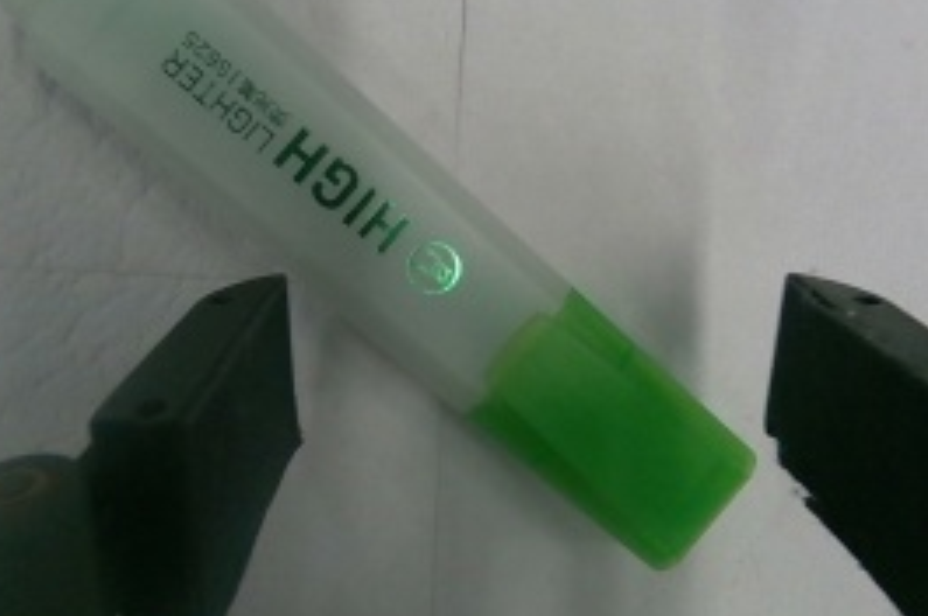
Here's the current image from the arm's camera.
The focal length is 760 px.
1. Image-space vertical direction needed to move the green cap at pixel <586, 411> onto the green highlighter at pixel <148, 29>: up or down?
Up
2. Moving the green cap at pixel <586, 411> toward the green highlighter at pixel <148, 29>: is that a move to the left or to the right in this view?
Left
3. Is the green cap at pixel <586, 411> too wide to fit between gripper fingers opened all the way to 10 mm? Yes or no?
Yes
